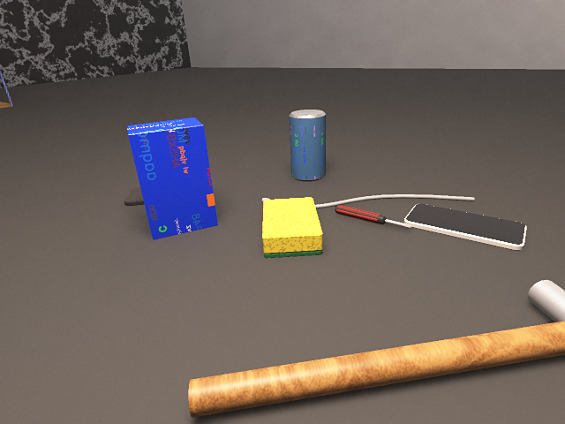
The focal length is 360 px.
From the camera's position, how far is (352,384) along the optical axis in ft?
0.853

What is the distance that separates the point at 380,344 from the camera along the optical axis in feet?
1.025

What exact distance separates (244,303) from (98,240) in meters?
0.264

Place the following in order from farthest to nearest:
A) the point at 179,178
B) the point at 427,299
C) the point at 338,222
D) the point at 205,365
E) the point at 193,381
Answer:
the point at 338,222 → the point at 179,178 → the point at 427,299 → the point at 205,365 → the point at 193,381

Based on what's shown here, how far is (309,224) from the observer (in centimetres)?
45.2

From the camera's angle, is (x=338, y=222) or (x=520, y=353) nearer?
(x=520, y=353)

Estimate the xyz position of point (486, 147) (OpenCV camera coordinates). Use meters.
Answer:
(0.465, -0.148, 0.816)

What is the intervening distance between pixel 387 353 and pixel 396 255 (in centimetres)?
18.3

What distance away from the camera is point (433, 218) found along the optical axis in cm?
49.9

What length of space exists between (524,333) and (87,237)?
0.530 metres

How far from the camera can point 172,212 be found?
495 mm

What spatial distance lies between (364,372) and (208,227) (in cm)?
32.7

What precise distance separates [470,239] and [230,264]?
0.304 metres

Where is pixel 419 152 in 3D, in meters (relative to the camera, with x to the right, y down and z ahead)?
(0.308, -0.134, 0.804)

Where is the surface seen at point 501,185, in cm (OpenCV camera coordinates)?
(37.6, -4.6, 61.5)

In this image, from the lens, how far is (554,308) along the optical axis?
315 mm

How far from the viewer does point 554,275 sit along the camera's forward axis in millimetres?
387

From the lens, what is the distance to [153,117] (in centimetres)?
137.0

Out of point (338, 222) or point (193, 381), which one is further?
point (338, 222)

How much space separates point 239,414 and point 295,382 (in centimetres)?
4.7

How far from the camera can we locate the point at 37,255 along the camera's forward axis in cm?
47.7

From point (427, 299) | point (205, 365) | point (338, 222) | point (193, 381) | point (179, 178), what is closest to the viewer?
point (193, 381)
